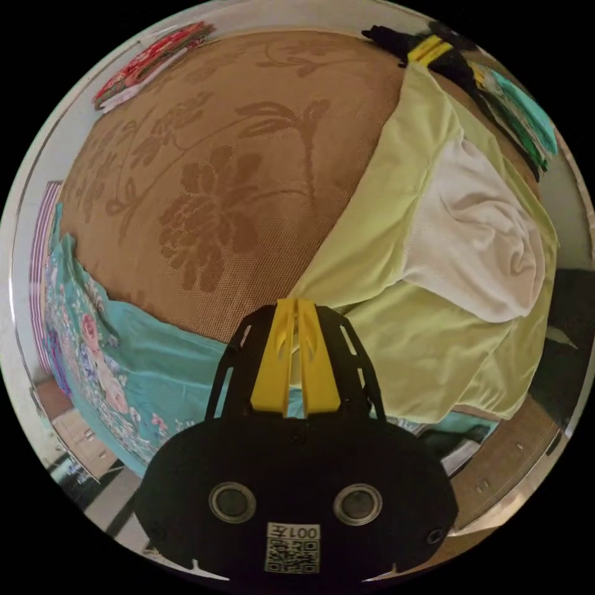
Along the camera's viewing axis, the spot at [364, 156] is 15.7 cm out.
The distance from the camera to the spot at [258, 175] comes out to 17.0 cm.
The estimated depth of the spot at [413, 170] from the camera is 14.2 cm.
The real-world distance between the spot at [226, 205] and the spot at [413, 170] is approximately 22.3 cm.
